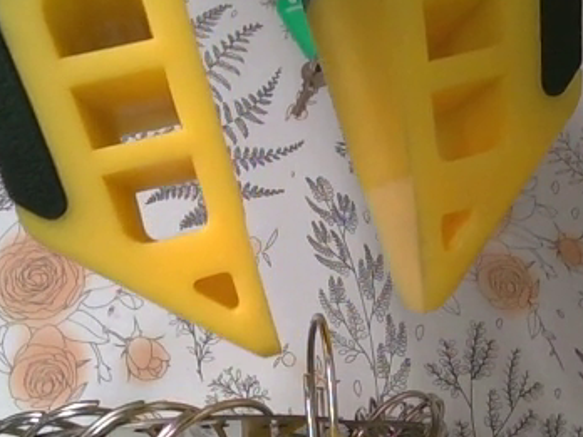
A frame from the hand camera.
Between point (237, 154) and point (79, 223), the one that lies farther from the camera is point (237, 154).
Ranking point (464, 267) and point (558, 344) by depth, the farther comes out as point (558, 344).
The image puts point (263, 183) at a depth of 11.9 inches.
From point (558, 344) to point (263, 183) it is 5.9 inches.
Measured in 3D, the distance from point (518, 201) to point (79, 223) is 10.5 inches.
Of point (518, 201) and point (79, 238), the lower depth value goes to point (79, 238).
